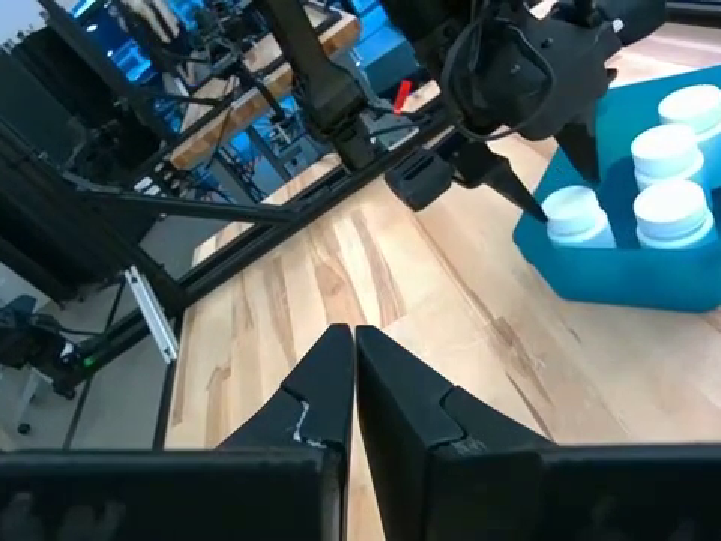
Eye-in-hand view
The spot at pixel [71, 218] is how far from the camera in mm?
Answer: 632mm
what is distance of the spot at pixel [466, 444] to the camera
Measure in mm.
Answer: 61mm
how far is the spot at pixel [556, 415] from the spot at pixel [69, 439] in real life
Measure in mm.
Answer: 2860mm
